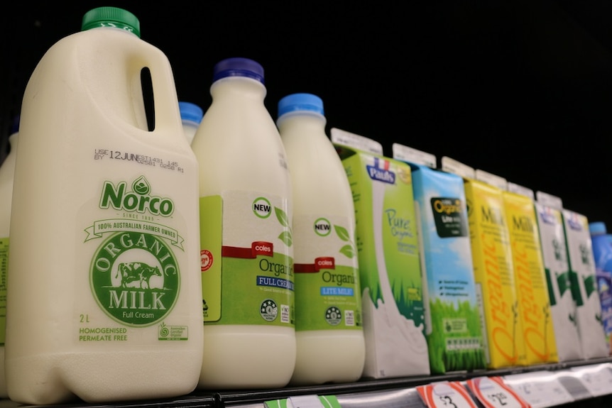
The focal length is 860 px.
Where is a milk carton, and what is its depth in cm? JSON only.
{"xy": [385, 257], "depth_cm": 80.6}
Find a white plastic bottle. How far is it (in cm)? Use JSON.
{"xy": [245, 236], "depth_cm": 67.4}
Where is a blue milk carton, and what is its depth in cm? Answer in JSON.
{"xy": [446, 265], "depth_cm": 85.4}
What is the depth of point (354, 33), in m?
1.009
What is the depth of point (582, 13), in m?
1.112
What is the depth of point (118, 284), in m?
0.594
